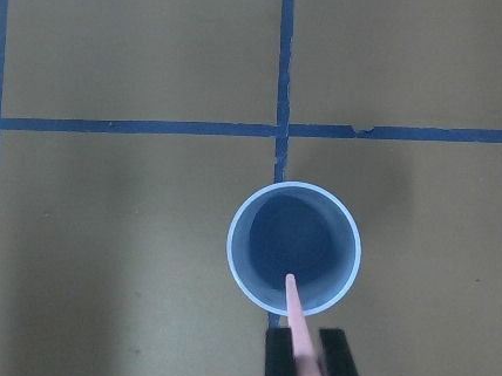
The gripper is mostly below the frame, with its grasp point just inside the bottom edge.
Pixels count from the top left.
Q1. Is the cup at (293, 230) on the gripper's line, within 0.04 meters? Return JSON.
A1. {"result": true}

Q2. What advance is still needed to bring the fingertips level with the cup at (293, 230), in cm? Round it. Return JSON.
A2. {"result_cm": 26}

